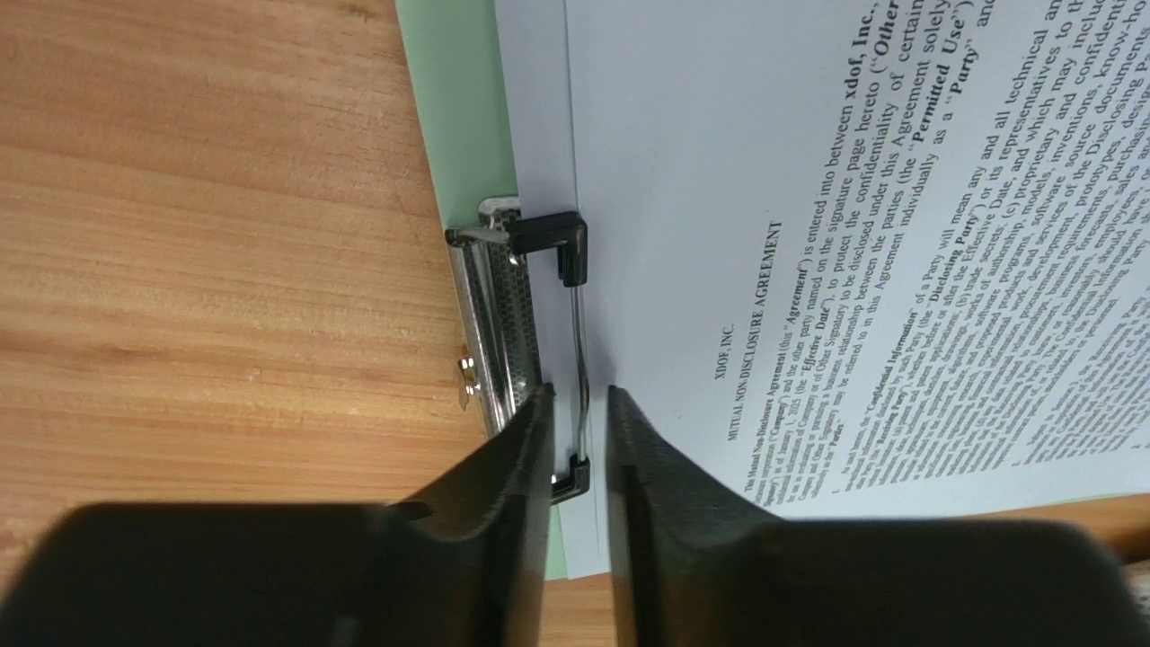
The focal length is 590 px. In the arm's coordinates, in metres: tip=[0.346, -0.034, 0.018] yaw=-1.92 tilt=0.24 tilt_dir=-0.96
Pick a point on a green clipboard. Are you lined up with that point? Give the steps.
Green clipboard: pixel (459, 109)
Spot straight below the gripper: (577, 390)
Offset right in the picture ≈ -0.022 m
Offset up in the picture ≈ 0.074 m
Picture right, in the arm's axes = (cos(yaw), sin(yaw)) = (cos(-1.92), sin(-1.92)) = (-0.342, -0.940)
Picture up, in the arm's axes = (-sin(yaw), cos(yaw)) = (0.940, -0.342)
Move = offset right × picture right + offset up × picture up = -0.022 × (-0.342, -0.940) + 0.074 × (0.940, -0.342) = (0.077, -0.005) m
Goal = tip + move = (0.346, -0.034) + (0.077, -0.005) = (0.423, -0.039) m
Distance to move = √(0.077² + (-0.005)²) = 0.077 m
Lined up (within 0.02 m)? 0.077 ≥ 0.02, so no
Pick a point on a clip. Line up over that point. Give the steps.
Clip: pixel (493, 311)
Spot straight below the gripper: (577, 390)
Offset right in the picture ≈ -0.020 m
Offset up in the picture ≈ 0.031 m
Picture right, in the arm's axes = (cos(yaw), sin(yaw)) = (cos(-1.92), sin(-1.92)) = (-0.342, -0.940)
Picture up, in the arm's axes = (-sin(yaw), cos(yaw)) = (0.940, -0.342)
Move = offset right × picture right + offset up × picture up = -0.020 × (-0.342, -0.940) + 0.031 × (0.940, -0.342) = (0.036, 0.008) m
Goal = tip + move = (0.346, -0.034) + (0.036, 0.008) = (0.382, -0.026) m
Distance to move = √(0.036² + 0.008²) = 0.037 m
Already lined up (within 0.02 m)? 0.037 ≥ 0.02, so no
